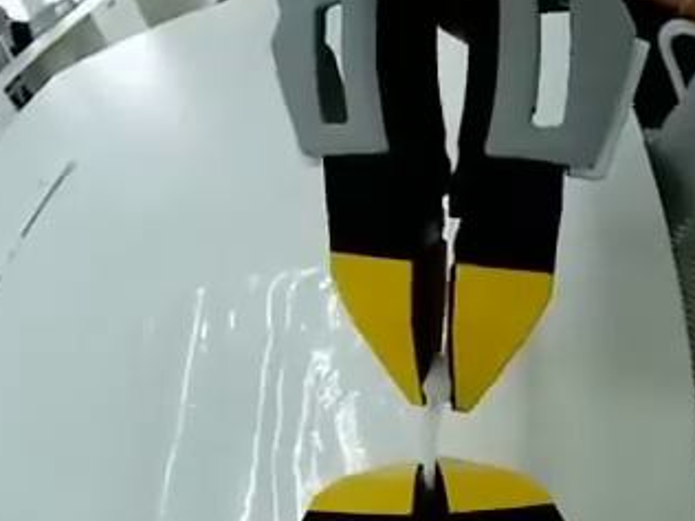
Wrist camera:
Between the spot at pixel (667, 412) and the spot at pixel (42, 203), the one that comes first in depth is the spot at pixel (667, 412).
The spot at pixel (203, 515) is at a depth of 18.6 cm.
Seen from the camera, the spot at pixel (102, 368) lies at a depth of 26.6 cm.
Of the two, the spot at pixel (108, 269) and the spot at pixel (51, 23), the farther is the spot at pixel (51, 23).
